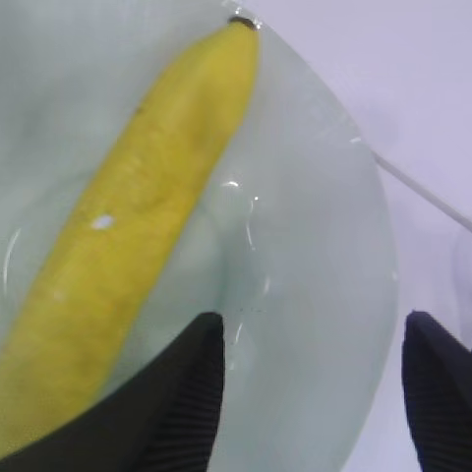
Looking down the gripper's axis, how far ahead of the tips is the banana near column 110, row 253 in inches? Answer: Looking down the gripper's axis, the fingertips are behind the banana near column 110, row 253 by 1.8 inches.
Are you pointing at the banana near column 110, row 253 closely enough that the miss is under 1 inch? Answer: no
